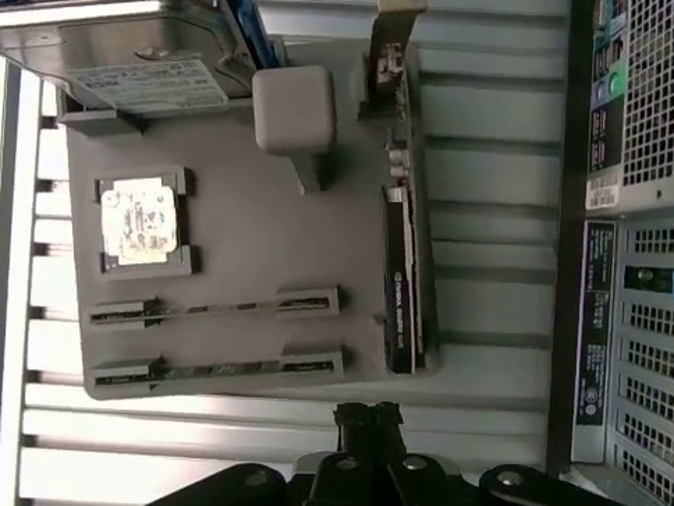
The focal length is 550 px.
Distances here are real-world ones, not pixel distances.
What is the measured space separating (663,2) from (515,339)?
197 mm

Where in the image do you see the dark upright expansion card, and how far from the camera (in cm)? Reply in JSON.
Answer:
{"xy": [401, 279], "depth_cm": 25.6}

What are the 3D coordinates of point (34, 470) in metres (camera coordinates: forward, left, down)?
(0.342, 0.189, 0.136)

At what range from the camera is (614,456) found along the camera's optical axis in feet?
1.022

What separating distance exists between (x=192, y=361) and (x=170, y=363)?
1.4cm

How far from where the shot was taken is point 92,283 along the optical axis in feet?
1.085

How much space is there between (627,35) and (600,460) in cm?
23.9

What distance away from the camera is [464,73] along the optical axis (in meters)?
0.338

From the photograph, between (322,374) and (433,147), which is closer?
(322,374)

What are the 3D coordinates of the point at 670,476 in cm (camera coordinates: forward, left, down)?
(25.8, -15.8, 10.5)

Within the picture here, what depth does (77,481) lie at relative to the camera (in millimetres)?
342

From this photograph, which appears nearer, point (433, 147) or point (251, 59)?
point (251, 59)

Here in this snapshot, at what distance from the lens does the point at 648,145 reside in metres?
0.258

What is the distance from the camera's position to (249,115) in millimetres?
313

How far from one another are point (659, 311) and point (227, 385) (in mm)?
241

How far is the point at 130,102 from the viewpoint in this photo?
0.935 feet

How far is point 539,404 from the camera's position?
0.339 m

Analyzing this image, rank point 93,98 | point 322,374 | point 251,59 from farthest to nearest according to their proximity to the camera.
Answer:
point 322,374
point 93,98
point 251,59
